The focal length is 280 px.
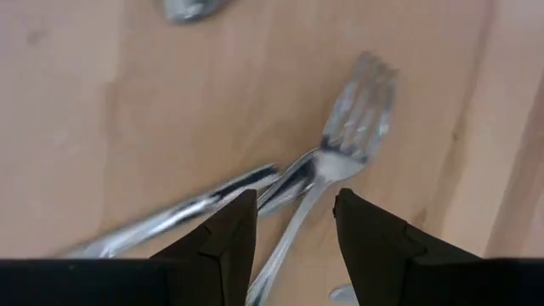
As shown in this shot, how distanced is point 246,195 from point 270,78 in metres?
0.071

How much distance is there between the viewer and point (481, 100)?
0.159 meters

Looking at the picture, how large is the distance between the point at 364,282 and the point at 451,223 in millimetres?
123

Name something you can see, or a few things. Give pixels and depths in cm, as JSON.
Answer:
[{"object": "shiny silver-metal fork", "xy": [341, 157], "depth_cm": 15.5}]

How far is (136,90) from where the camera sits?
13.7cm

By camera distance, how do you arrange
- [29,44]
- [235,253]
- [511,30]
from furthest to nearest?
[511,30] > [29,44] > [235,253]

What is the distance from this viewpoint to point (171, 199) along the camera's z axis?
0.491ft

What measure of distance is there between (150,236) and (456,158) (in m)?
0.183

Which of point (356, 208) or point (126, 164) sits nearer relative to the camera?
point (356, 208)

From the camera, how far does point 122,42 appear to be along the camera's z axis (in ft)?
0.434

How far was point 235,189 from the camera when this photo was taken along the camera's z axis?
15.1 cm

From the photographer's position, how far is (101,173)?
0.470ft

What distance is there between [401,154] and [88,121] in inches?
6.69

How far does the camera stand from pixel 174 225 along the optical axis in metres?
0.151

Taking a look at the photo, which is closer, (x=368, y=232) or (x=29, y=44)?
(x=368, y=232)

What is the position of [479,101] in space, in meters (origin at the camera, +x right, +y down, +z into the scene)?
(0.120, -0.032, 0.159)

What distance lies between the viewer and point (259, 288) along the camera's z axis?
0.165m

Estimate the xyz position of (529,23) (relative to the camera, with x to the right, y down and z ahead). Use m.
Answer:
(0.143, -0.074, 0.153)
